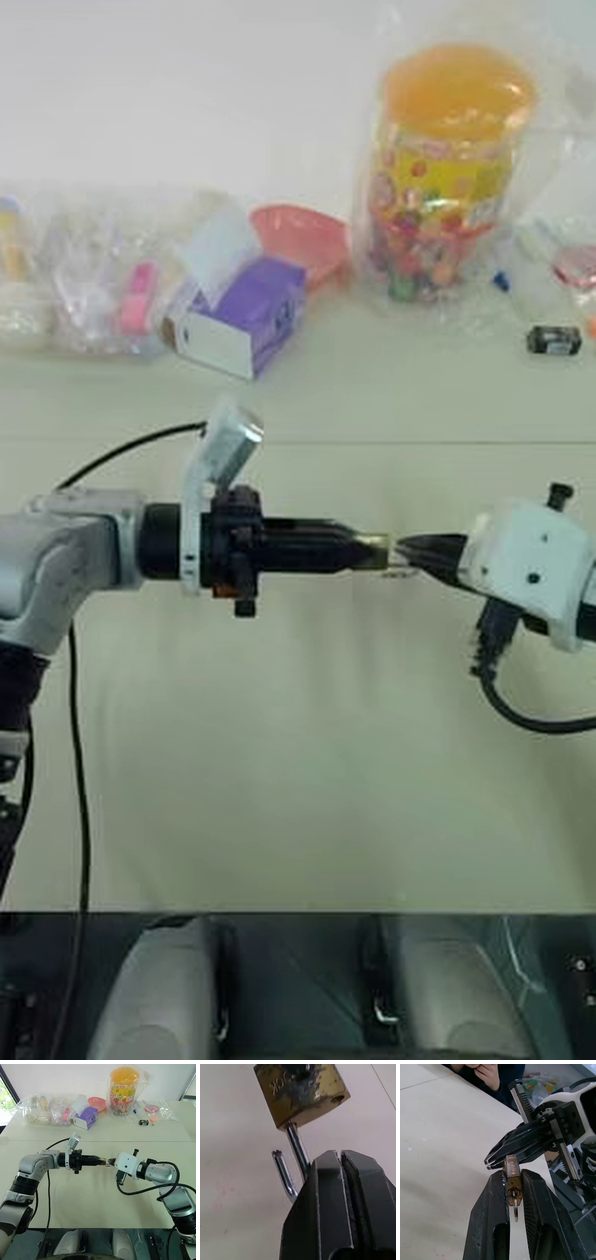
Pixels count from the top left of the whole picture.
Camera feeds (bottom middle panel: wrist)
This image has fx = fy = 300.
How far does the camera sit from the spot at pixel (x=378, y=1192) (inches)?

2.7 in

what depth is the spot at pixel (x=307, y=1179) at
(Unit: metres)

0.080 m

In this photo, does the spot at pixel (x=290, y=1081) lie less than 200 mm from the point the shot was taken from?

yep

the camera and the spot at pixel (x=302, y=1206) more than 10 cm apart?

nope

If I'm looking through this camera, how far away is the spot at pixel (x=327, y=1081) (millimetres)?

94 mm

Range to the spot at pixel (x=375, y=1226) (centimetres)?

6.2 cm

